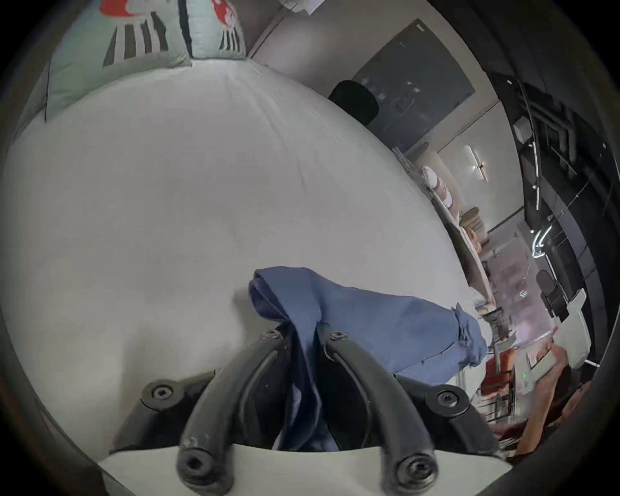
farther from camera (the spot at [270, 91] vs the spot at [449, 201]): the spot at [449, 201]
the spot at [292, 178] depth from viewpoint: 0.223 m
less depth (the spot at [362, 176] vs the spot at [252, 147]): the spot at [252, 147]
farther object (the spot at [173, 140] | the spot at [466, 203]): the spot at [466, 203]
